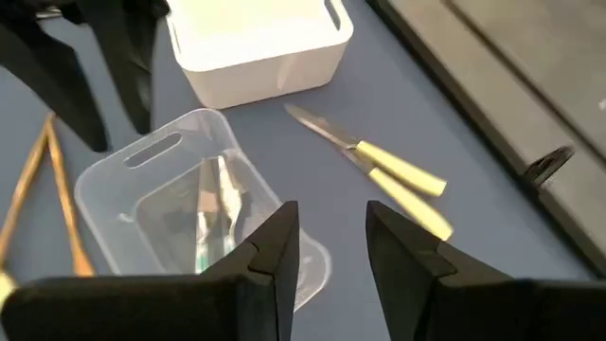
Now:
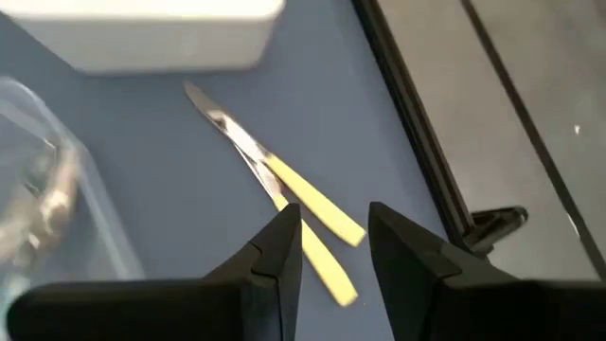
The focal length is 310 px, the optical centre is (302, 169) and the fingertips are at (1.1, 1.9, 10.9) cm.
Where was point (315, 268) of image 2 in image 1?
[413, 216]
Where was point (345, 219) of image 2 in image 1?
[427, 178]
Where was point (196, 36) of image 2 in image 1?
[289, 66]
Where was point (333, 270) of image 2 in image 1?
[427, 215]
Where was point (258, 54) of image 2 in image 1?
[331, 72]
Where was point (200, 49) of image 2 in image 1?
[291, 76]
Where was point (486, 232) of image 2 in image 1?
[542, 169]
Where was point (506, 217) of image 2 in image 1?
[554, 156]
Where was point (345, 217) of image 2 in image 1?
[426, 175]
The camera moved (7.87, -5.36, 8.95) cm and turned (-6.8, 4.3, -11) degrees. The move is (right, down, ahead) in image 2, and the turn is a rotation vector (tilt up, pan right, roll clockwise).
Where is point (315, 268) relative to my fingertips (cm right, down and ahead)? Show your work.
Match in image 1: (413, 216)
Lens distortion: small
Corrected for the turn = (413, 216) rotated by (6.8, -4.3, 11) degrees = (379, 196)
Disparity in y = 196 - 268 = -72 px
Pixels from centre = 196 - 169 = 27 px
Depth = (focal length × move down - pixels from centre × move ahead) / disparity = (310 × (-5.36) - 27 × 8.95) / (-72) = (-1661.6 - 241.65) / (-72) = -1903.25 / (-72) = 26.4 cm
Right of the camera = (x - centre x) × depth / focal length = (315 - 302) × 26.4 / 310 = 1.1 cm
Down from the camera = (y - centre y) × depth / focal length = (268 - 169) × 26.4 / 310 = 8.4 cm
Offset = (right, down, depth) - fingertips = (1.1, 8.4, 26.4) - (1.1, 1.9, 10.9) = (0.0, 6.5, 15.5) cm
Between the fingers? no
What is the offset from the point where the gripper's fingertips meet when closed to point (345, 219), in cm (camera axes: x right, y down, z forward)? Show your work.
Match in image 1: (427, 178)
Lens distortion: small
Corrected for the turn = (427, 178) rotated by (6.8, -4.3, 11) degrees = (400, 163)
Disparity in y = 163 - 219 = -56 px
Pixels from centre = 163 - 169 = -6 px
Depth = (focal length × move down - pixels from centre × move ahead) / disparity = (310 × (-5.36) - (-6) × 8.95) / (-56) = (-1661.6 - (-53.7)) / (-56) = -1607.9 / (-56) = 28.7 cm
Right of the camera = (x - centre x) × depth / focal length = (345 - 302) × 28.7 / 310 = 4.0 cm
Down from the camera = (y - centre y) × depth / focal length = (219 - 169) × 28.7 / 310 = 4.6 cm
Offset = (right, down, depth) - fingertips = (4.0, 4.6, 28.7) - (1.1, 1.9, 10.9) = (2.9, 2.7, 17.8) cm
Between the fingers? no
